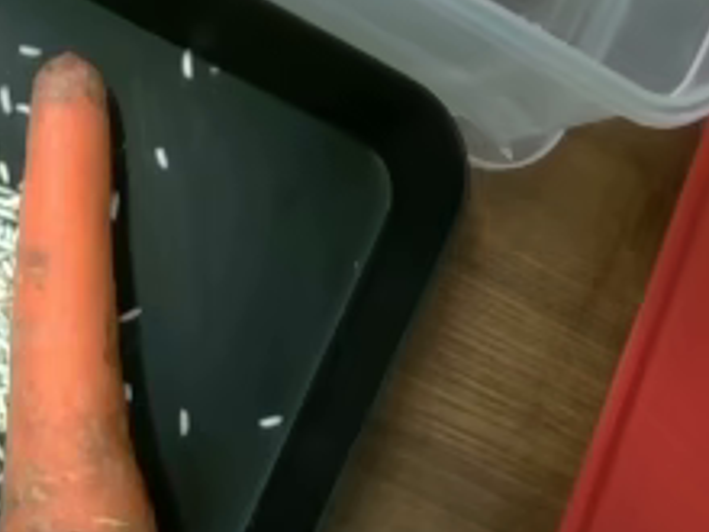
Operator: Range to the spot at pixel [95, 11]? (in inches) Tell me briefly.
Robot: The range from the camera to the spot at pixel [95, 11] is 11.4 inches.
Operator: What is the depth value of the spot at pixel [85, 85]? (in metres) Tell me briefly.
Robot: The distance from the camera to the spot at pixel [85, 85] is 0.277 metres.
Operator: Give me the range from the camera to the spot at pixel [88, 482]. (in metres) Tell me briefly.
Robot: The spot at pixel [88, 482] is at a depth of 0.251 metres.
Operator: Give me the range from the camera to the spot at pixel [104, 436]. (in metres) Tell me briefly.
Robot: The z-distance from the camera to the spot at pixel [104, 436] is 0.257 metres.
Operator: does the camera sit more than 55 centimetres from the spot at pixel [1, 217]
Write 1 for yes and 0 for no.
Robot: 0
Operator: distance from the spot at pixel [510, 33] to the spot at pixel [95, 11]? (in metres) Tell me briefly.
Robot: Between the spot at pixel [510, 33] and the spot at pixel [95, 11], the distance is 0.128 metres.
